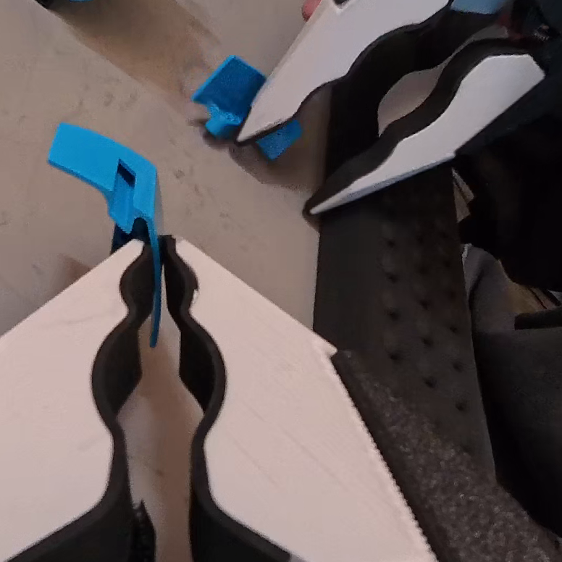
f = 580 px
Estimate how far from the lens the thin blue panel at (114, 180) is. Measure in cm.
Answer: 12
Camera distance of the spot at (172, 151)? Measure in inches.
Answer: 9
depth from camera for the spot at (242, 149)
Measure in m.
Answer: 0.27
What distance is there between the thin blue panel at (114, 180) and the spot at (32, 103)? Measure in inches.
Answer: 4
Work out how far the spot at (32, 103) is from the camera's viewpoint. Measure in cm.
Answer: 19
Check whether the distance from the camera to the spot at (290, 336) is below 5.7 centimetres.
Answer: no
